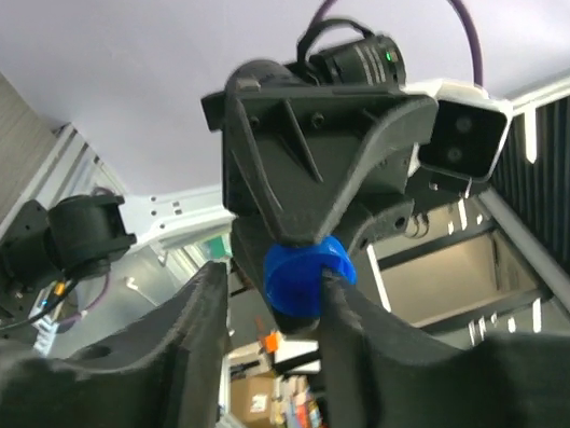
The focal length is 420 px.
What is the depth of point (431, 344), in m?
0.08
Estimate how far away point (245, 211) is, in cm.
21.2
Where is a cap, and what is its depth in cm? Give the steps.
Position in the image: (307, 277)
Edge pixels: (264, 286), (354, 271)
Size in the image = sqrt((354 - 264)**2 + (286 - 271)**2) = 91 px
True size ~ 3.0 cm
Depth = focal length * true size / size in the image = 420 * 3.0 / 91 = 13.8 cm
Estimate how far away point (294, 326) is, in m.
0.15
